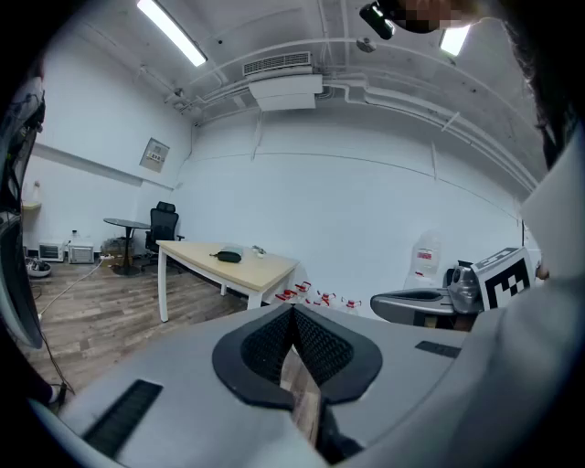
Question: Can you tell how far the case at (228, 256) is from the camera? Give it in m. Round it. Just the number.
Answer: 0.9

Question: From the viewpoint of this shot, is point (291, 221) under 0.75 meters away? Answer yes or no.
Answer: No

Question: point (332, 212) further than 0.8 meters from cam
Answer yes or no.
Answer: Yes

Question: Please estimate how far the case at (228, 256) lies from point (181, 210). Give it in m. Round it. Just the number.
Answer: 2.3

